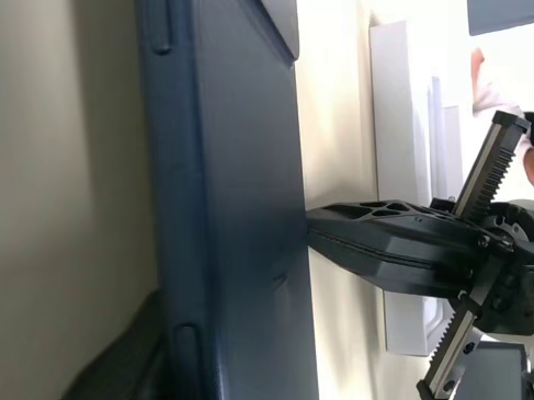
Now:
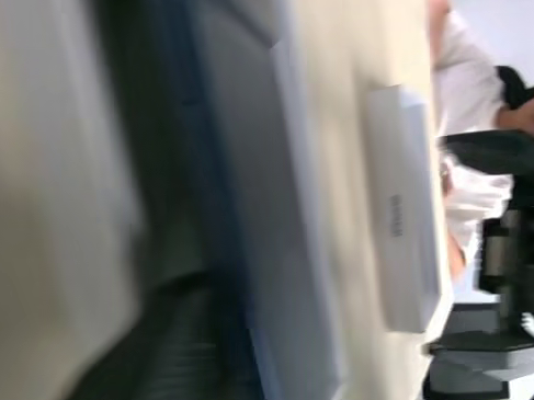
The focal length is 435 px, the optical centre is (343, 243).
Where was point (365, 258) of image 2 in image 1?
hidden
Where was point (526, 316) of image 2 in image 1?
out of view
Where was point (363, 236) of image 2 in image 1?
hidden
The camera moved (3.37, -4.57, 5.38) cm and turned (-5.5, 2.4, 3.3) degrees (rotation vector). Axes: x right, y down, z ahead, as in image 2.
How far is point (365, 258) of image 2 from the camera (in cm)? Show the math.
Same point in image 1: hidden, so can't triangulate
Depth ≈ 28.2 cm
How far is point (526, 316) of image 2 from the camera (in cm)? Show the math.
Same point in image 1: out of view, so can't triangulate
Depth ≈ 20.5 cm
